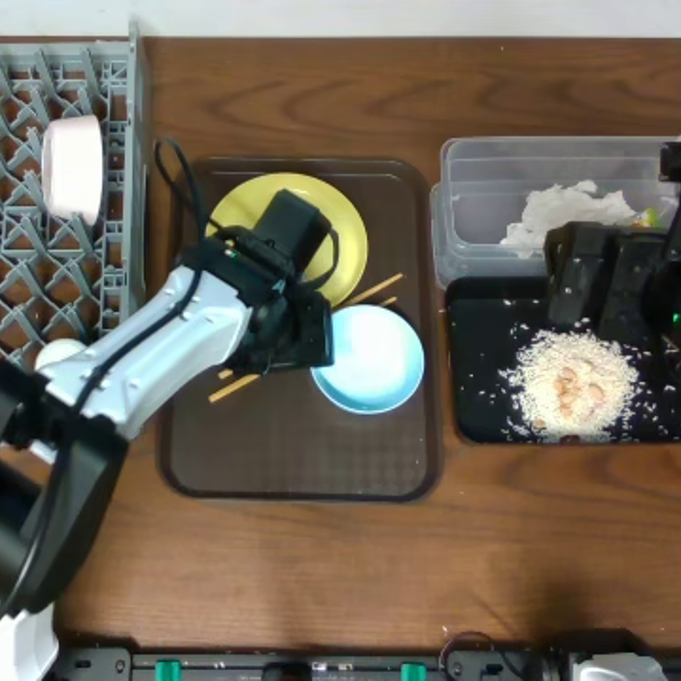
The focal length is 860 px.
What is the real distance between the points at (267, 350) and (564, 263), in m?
0.29
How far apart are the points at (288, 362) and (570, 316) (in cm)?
29.1
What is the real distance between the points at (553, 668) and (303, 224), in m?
0.41
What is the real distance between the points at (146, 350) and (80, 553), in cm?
12.7
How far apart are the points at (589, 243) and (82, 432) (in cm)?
32.8
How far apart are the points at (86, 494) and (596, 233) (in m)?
0.34
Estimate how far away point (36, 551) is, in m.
0.48
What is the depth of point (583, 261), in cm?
53.8
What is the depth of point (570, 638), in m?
0.70
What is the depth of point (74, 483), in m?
0.46
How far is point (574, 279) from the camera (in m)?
0.54
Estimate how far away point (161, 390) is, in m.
0.55
